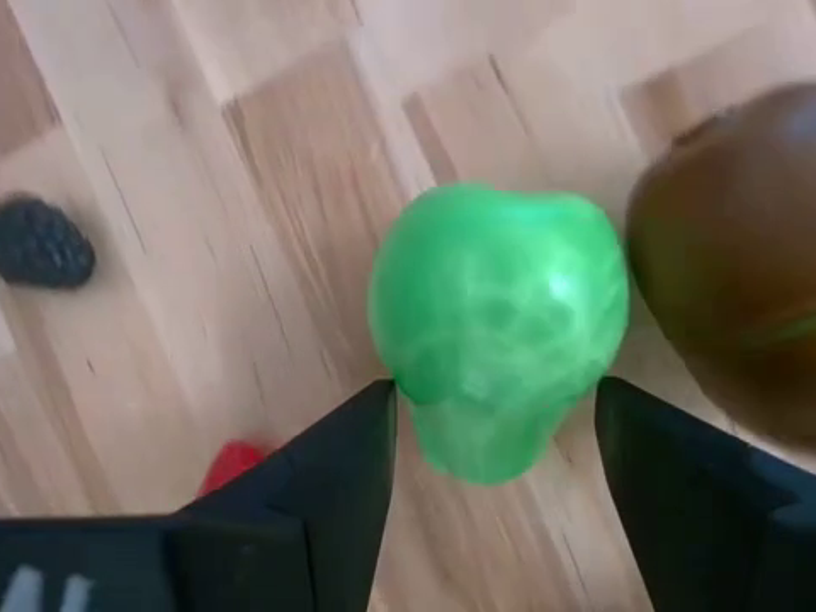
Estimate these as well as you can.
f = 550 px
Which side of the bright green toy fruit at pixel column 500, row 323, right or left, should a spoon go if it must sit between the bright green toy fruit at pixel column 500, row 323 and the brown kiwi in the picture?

Right.

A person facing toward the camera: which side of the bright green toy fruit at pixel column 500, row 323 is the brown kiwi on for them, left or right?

Left.

